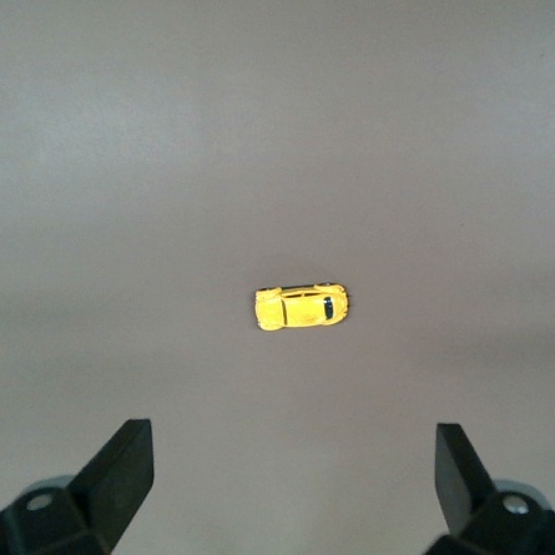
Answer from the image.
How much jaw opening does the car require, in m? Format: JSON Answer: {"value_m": 0.045}
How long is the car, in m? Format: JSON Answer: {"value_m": 0.104}
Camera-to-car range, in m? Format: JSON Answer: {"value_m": 0.533}
